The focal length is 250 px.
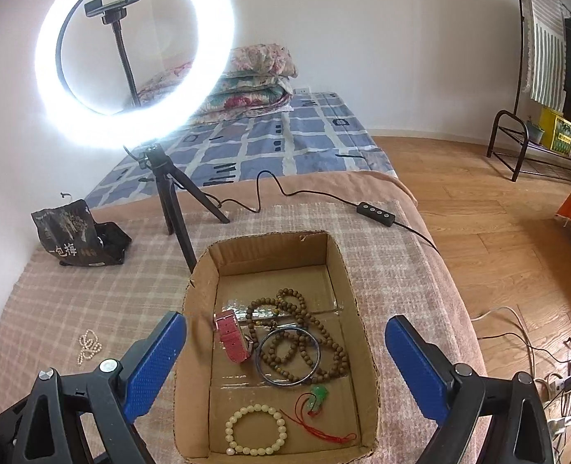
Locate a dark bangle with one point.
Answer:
(290,360)

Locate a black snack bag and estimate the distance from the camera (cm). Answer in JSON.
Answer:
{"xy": [75, 237], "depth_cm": 36.7}

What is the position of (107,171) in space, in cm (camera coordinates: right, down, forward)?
(-73.5, -25.8, 84.3)

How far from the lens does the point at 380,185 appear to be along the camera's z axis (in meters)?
0.498

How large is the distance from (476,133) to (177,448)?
7.173 ft

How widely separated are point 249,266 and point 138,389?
28.6cm

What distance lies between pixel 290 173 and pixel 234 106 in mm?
610

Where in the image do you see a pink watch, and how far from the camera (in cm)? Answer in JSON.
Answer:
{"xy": [234, 336], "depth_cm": 22.7}

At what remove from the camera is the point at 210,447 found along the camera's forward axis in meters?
0.179

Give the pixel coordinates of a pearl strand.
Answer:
(88,345)

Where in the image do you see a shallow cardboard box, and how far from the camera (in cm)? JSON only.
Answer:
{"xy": [193, 326], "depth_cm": 25.1}

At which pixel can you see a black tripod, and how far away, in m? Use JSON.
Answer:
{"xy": [166, 198], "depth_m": 0.332}

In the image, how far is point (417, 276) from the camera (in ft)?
1.039

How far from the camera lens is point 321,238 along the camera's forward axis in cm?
32.1

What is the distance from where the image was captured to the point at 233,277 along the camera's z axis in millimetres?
349

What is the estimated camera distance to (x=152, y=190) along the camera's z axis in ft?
1.995

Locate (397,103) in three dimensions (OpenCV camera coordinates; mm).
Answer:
(725, -839, 1374)

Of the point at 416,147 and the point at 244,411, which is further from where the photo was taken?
the point at 416,147

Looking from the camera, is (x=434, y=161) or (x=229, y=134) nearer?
(x=229, y=134)

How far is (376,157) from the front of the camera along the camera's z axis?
2.048ft

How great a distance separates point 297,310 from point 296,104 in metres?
1.110

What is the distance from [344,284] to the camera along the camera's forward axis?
0.269 metres

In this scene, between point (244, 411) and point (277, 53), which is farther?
point (277, 53)
